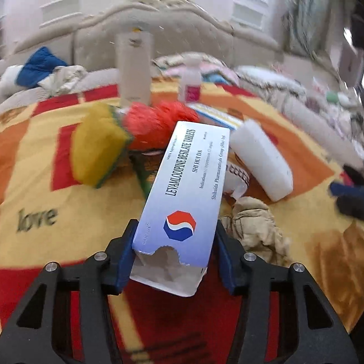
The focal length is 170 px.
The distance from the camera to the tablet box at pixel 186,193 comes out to 106 millimeters.
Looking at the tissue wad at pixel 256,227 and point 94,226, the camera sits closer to the tissue wad at pixel 256,227.
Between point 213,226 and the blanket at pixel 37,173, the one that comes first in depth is point 213,226.
